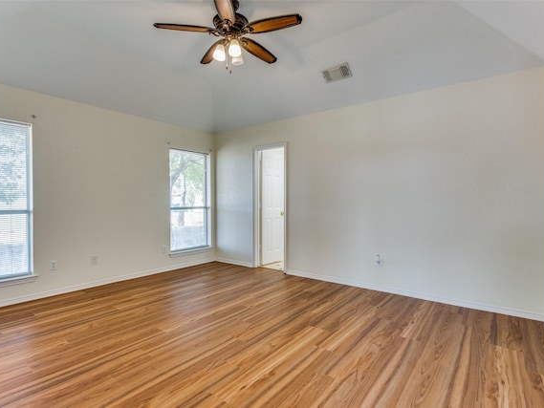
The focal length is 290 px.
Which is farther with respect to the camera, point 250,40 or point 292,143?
point 292,143

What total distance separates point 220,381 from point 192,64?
357cm

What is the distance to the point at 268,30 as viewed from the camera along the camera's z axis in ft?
7.89

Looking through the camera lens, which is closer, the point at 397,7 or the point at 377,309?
the point at 397,7

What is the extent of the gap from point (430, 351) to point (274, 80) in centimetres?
350

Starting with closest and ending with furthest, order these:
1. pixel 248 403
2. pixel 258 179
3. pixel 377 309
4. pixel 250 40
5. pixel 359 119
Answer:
pixel 248 403, pixel 250 40, pixel 377 309, pixel 359 119, pixel 258 179

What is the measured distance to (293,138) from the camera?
454cm

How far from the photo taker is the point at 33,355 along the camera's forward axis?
2.15 metres

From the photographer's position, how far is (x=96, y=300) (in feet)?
11.0

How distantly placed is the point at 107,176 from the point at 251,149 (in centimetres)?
229

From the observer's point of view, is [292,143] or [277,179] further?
[277,179]

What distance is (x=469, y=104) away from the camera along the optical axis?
10.4ft

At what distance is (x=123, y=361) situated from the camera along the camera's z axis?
2092 mm

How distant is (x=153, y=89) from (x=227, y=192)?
215 cm

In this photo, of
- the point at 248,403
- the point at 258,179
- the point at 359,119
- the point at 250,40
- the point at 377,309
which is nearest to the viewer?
the point at 248,403

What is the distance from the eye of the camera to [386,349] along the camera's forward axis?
233 cm

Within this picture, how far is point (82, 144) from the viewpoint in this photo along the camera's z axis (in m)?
3.75

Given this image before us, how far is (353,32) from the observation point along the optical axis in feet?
9.99

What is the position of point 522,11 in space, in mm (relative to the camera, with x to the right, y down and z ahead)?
(1908, -1466, 2260)

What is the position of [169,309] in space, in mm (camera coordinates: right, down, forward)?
(-1118, 1146, 3115)

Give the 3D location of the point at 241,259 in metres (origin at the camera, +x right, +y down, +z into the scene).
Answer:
(-0.56, 1.01, 5.24)

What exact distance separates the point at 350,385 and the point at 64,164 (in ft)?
12.9

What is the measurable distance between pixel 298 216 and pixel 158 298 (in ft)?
7.51
